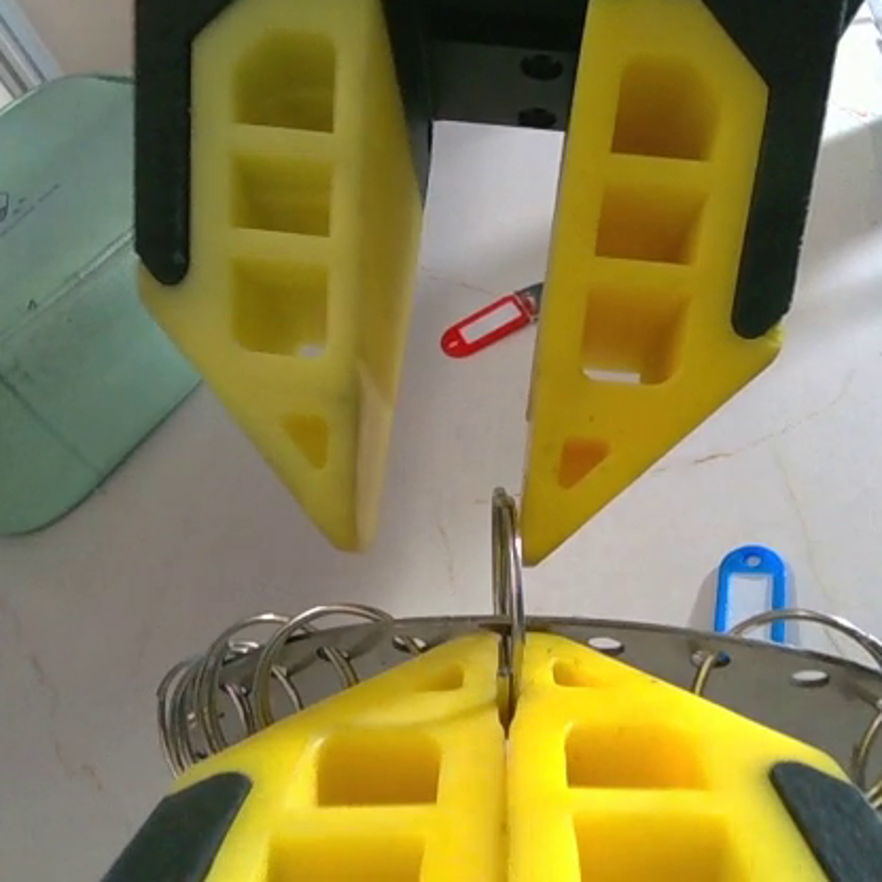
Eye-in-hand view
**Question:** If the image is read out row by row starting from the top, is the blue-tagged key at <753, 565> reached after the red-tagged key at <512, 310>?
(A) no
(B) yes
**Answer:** B

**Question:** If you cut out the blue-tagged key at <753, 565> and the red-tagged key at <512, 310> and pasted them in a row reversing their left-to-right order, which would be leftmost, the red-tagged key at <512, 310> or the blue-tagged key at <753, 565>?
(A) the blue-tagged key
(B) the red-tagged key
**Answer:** A

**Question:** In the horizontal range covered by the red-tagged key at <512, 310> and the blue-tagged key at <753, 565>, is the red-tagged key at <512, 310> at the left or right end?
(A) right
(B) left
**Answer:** B

